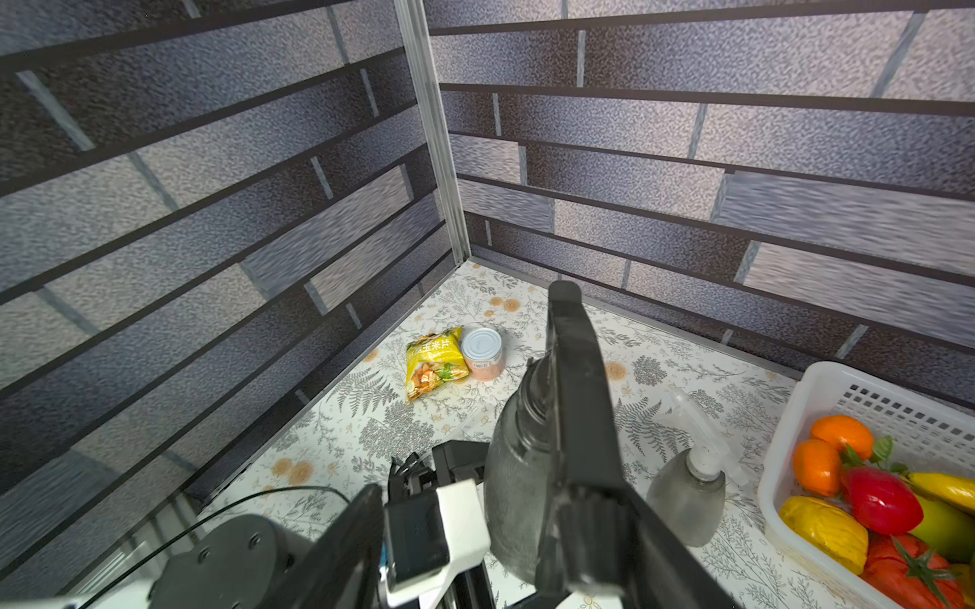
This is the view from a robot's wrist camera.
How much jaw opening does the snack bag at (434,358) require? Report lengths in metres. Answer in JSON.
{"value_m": 0.109}

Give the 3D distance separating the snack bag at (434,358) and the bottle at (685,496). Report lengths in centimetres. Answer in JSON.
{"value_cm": 42.8}

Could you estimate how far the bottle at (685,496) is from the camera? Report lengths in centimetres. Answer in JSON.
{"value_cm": 37.7}

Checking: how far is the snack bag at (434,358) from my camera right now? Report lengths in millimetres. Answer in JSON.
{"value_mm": 640}

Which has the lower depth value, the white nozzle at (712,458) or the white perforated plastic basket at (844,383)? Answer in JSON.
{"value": "white nozzle"}

